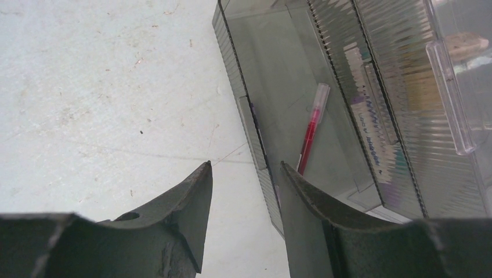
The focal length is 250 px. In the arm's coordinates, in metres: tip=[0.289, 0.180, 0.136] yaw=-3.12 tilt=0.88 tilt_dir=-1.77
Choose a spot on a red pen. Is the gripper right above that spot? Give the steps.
Red pen: at (323, 88)
Where the gripper would land: (217, 150)
Gap right in the picture ≈ 0.117 m
Gap up in the picture ≈ 0.069 m
Picture right, in the arm's axes = (cos(yaw), sin(yaw)) = (cos(-3.12), sin(-3.12)) = (-1.000, -0.022)
Picture up, in the arm's axes = (-sin(yaw), cos(yaw)) = (0.022, -1.000)
Move = gap right × picture right + gap up × picture up = 0.117 × (-1.000, -0.022) + 0.069 × (0.022, -1.000) = (-0.115, -0.072) m
Target = tip + move = (0.289, 0.180) + (-0.115, -0.072) = (0.174, 0.108) m
Distance to move = √((-0.115)² + (-0.072)²) = 0.136 m
Lined up (within 0.02 m)? 0.136 ≥ 0.02, so no
